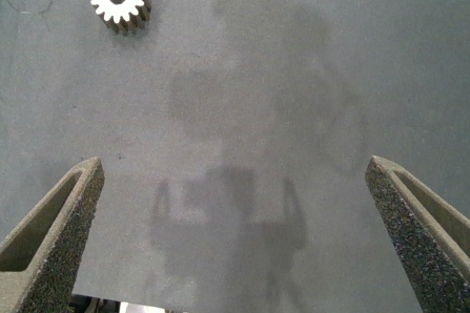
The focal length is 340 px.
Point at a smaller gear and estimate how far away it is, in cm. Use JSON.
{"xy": [118, 18], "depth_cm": 26.3}
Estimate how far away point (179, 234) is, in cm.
29.7
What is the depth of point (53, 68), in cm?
29.2
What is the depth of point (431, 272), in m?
0.088
